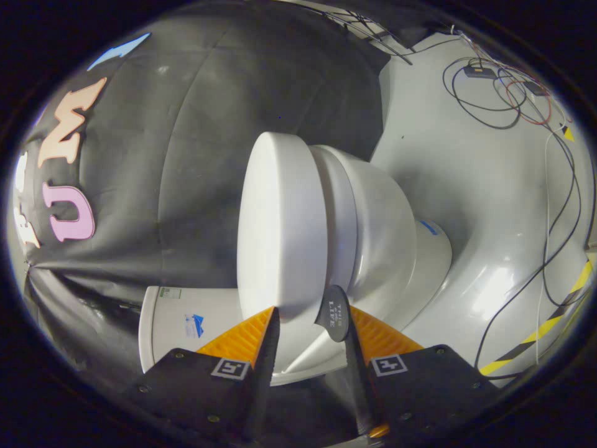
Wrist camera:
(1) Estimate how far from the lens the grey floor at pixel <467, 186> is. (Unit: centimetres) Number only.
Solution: 40.8
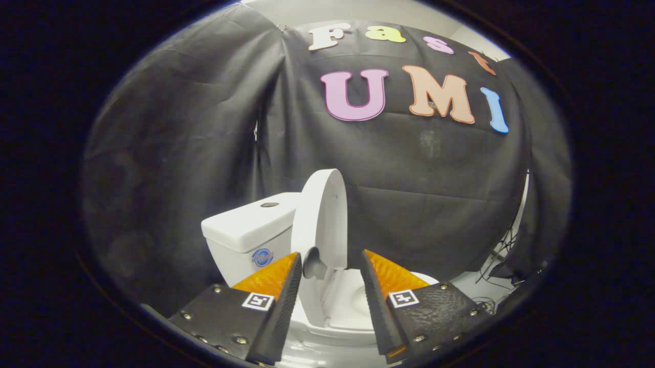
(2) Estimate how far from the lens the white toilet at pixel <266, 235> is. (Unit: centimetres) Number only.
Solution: 28.0
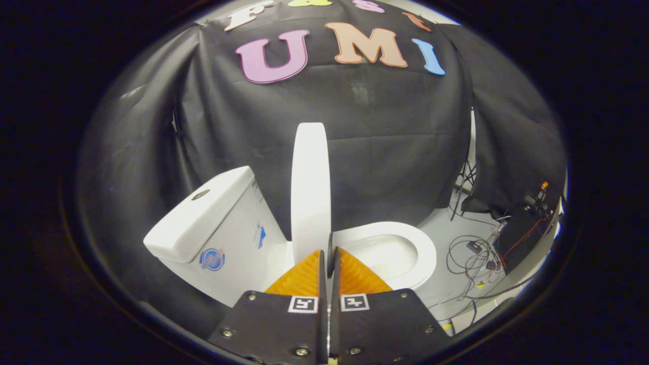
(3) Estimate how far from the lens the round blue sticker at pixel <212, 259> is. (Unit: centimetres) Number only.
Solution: 19.0
